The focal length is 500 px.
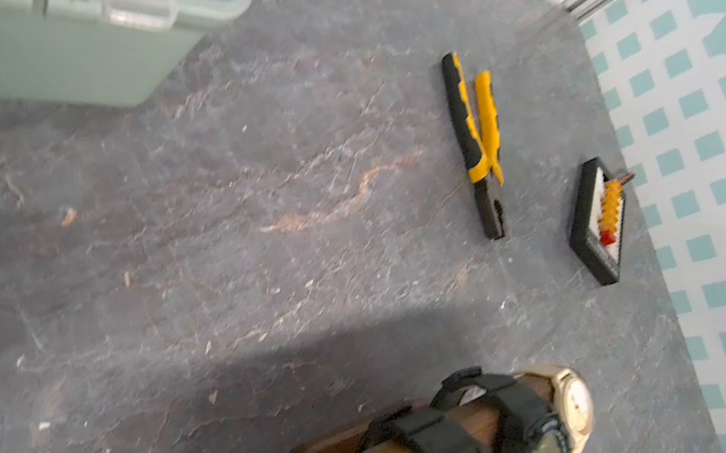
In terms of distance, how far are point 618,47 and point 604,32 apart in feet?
0.121

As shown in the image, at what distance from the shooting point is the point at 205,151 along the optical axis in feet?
0.975

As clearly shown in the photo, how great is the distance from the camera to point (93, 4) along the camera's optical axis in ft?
0.501

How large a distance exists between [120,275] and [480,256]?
0.987 ft

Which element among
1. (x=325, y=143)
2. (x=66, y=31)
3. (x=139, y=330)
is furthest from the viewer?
(x=325, y=143)

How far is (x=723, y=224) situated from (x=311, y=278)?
633mm

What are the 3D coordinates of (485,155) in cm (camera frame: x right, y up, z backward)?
(11.1, 6.1, -46.4)

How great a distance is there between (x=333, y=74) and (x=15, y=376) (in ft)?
0.934

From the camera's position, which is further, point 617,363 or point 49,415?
point 617,363

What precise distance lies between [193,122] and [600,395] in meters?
0.443

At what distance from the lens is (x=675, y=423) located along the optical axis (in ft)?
1.913

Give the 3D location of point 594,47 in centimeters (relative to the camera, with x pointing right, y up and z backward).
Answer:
(37.1, 27.1, -82.5)

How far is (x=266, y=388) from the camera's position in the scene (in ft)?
0.907

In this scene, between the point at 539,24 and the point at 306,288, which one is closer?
the point at 306,288

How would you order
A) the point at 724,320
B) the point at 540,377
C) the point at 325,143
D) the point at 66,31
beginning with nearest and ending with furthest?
the point at 66,31, the point at 540,377, the point at 325,143, the point at 724,320

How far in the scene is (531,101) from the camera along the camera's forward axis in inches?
23.79

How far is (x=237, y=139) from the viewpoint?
31.5 centimetres

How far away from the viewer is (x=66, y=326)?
22.2 cm

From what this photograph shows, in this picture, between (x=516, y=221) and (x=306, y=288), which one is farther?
(x=516, y=221)

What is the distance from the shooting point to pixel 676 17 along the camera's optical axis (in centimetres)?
74.0

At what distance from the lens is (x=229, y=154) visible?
30.7 centimetres

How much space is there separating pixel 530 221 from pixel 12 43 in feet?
1.496

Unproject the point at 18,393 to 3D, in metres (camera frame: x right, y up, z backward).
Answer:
(-0.147, -0.066, -0.204)
